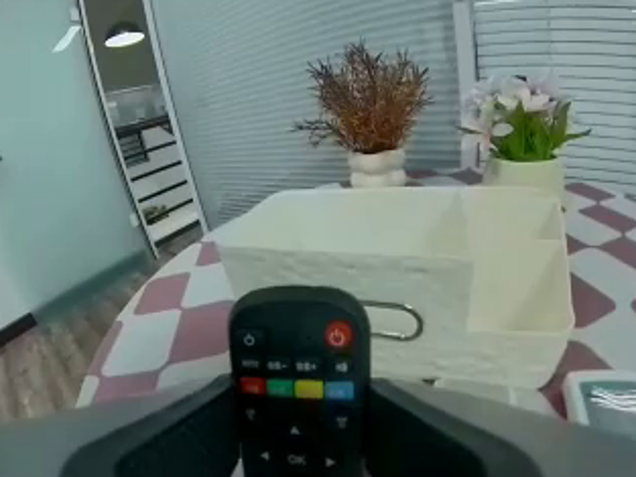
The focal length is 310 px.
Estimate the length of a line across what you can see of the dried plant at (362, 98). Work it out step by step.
True size: about 18.0 cm
Endpoints: (313, 85), (417, 114)
Size in the image = sqrt((417 - 313)^2 + (114 - 85)^2) = 108 px
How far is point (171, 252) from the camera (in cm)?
218.3
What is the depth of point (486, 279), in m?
0.204
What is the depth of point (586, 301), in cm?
21.9
